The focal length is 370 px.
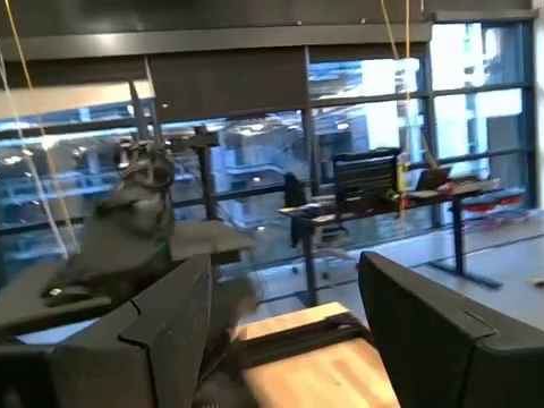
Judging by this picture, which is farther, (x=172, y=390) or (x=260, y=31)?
(x=260, y=31)

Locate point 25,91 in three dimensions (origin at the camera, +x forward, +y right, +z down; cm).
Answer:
(301.9, -212.1, -97.1)

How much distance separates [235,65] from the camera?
3.474m

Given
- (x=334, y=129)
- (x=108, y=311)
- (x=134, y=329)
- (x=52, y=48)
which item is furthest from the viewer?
(x=334, y=129)

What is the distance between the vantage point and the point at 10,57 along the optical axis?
2882 millimetres

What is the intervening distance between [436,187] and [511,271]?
1.065m

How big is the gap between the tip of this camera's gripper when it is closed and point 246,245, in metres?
1.023

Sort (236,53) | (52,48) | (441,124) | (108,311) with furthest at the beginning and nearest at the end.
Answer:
(441,124) → (236,53) → (52,48) → (108,311)

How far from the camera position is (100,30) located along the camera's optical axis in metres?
3.065

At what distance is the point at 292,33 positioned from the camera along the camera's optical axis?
3592 mm

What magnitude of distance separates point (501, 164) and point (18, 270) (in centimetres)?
552.7

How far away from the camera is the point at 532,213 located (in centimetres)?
496.8

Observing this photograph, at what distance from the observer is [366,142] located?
4.076 metres

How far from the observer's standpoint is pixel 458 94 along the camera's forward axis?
4.443 metres

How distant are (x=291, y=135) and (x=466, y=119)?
90.32 inches

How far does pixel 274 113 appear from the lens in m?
3.703

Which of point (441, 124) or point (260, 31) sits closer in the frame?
point (260, 31)

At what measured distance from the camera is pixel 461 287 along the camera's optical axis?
307.5cm

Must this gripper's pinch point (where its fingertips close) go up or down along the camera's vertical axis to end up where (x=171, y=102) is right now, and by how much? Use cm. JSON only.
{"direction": "up", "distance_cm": 96.2}

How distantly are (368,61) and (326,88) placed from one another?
22.97 inches

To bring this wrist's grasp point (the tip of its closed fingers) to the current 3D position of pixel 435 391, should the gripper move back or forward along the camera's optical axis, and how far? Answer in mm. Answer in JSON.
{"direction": "back", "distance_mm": 39}

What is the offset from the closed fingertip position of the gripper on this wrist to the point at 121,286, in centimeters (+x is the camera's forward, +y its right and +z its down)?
(88.1, -42.1, 20.9)

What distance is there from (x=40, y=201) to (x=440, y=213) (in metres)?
4.296

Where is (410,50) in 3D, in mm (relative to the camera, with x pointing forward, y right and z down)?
(4146, 1548, -1718)

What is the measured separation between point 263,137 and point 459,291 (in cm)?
222.6

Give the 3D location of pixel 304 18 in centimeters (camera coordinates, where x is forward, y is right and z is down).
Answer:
(361.9, 31.6, -183.2)

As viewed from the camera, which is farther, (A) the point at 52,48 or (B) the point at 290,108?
(B) the point at 290,108
